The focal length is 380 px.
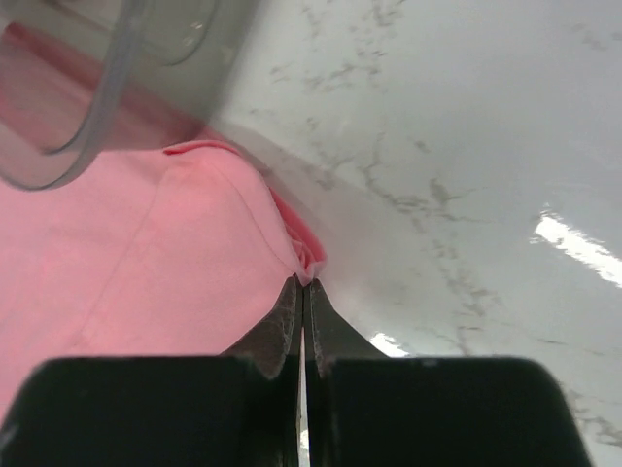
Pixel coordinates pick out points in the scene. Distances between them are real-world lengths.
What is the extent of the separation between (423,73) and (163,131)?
0.140 m

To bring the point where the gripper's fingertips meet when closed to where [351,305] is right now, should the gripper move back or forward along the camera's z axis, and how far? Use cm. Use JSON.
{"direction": "forward", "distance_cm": 3.4}

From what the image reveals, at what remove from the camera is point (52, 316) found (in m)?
0.286

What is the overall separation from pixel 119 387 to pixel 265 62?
191mm

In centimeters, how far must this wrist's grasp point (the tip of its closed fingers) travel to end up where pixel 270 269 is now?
5.1

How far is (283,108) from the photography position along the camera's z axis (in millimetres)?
192

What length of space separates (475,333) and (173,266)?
0.547 feet

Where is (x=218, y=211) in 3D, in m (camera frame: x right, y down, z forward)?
(-0.050, -0.012, 0.208)

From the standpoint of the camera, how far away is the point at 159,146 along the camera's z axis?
0.716 feet

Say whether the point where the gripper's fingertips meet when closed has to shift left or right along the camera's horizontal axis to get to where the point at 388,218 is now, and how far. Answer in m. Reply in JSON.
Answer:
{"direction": "right", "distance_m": 0.038}

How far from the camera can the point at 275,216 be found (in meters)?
0.188

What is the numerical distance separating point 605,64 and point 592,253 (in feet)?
0.225

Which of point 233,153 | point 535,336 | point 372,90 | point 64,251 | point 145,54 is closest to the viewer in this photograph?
point 535,336

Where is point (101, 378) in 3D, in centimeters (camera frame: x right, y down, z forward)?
(-1.8, 1.3, 3.3)

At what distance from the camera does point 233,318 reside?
0.687 ft

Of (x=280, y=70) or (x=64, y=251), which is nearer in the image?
(x=280, y=70)

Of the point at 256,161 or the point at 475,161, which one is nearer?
the point at 475,161

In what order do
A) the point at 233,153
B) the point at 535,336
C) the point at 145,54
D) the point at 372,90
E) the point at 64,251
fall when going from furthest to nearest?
the point at 64,251, the point at 145,54, the point at 233,153, the point at 372,90, the point at 535,336

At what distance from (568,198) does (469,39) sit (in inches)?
2.94

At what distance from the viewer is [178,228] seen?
22.2 cm

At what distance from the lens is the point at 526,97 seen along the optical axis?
14.7 centimetres

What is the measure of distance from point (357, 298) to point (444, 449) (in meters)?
0.154

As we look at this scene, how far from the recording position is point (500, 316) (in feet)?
0.512

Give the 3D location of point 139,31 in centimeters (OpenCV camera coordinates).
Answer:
(-5.4, -6.5, 12.0)

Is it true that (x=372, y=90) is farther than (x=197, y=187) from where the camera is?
No

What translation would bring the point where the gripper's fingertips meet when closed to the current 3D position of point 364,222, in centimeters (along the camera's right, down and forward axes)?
(2.8, -2.6, 2.9)

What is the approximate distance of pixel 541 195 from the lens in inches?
5.78
